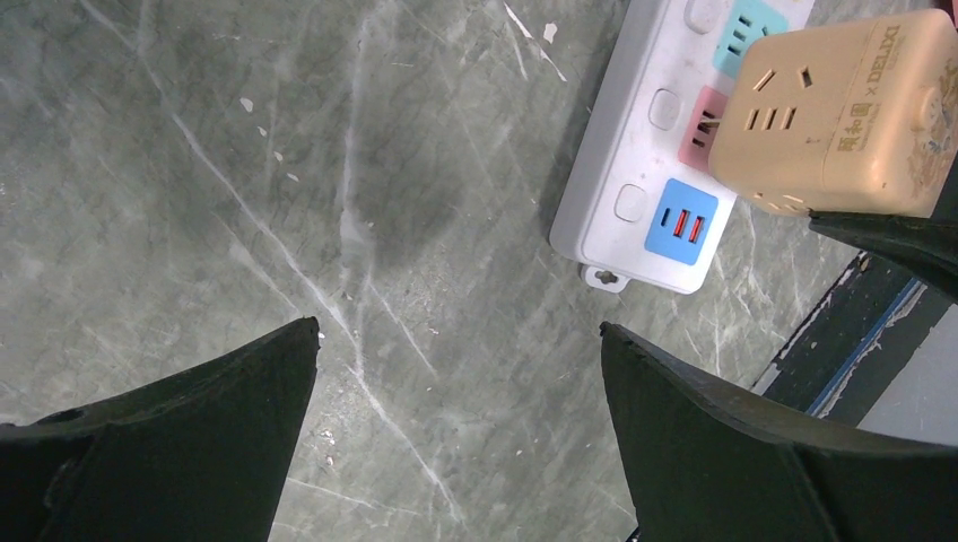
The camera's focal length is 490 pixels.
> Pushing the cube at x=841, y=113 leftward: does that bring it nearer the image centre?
yes
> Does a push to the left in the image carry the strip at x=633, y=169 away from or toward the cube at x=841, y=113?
away from
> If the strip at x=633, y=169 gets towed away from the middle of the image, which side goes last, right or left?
left
